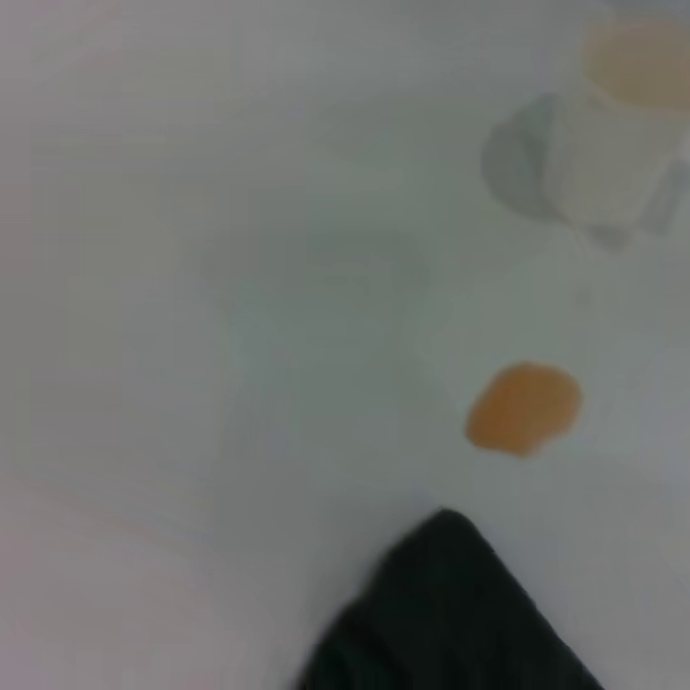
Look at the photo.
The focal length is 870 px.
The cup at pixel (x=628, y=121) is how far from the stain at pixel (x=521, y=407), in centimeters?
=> about 12.6 centimeters
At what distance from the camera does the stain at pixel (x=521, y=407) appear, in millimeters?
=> about 366 millimeters
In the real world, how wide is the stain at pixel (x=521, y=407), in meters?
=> about 0.042 meters
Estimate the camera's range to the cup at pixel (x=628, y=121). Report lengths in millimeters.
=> about 363 millimeters
